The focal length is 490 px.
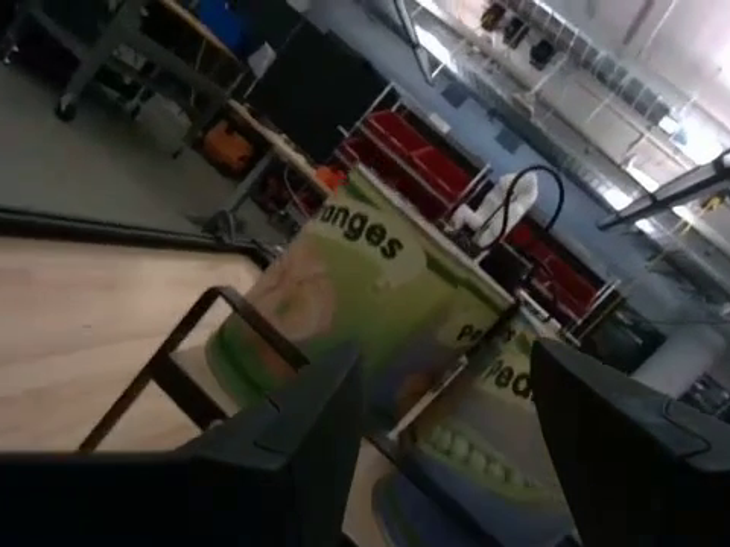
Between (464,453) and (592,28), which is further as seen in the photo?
(592,28)

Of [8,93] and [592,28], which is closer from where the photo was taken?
[8,93]

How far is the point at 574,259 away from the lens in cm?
436.1

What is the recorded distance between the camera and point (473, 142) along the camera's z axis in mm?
4429

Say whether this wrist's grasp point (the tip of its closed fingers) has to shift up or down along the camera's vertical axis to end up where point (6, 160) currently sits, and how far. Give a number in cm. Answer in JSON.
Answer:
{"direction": "up", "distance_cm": 53.1}

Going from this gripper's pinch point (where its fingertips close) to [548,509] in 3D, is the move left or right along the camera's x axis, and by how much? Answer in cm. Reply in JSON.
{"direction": "right", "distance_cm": 4.5}

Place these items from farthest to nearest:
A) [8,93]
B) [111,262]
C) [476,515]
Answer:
[8,93]
[111,262]
[476,515]

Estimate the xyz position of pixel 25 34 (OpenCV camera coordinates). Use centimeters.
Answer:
(-224.2, -158.9, 348.4)

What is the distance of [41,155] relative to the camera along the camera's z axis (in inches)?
104.35

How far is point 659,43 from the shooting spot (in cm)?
306.5

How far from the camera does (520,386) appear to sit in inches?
7.24

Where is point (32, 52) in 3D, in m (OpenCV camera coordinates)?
(-2.241, -1.501, 3.553)

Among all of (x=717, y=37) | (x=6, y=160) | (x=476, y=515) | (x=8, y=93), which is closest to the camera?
(x=476, y=515)

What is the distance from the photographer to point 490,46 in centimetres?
412.0

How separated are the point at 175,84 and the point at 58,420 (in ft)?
13.332

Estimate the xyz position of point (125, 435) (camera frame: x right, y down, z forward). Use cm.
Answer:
(-16.2, 11.0, 34.8)

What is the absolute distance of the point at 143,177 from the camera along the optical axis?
133.26 inches

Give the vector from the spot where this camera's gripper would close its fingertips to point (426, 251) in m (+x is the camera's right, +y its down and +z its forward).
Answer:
(0.003, -0.028, 0.074)

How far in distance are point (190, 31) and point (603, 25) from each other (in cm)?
293.7

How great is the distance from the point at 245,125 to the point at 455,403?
358.5 centimetres

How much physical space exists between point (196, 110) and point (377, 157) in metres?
1.518

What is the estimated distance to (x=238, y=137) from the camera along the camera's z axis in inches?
183.49

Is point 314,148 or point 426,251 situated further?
point 314,148

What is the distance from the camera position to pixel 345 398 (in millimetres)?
85

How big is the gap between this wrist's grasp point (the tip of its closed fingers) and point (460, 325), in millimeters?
88

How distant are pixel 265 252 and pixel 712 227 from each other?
399.5 centimetres

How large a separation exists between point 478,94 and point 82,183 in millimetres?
3215
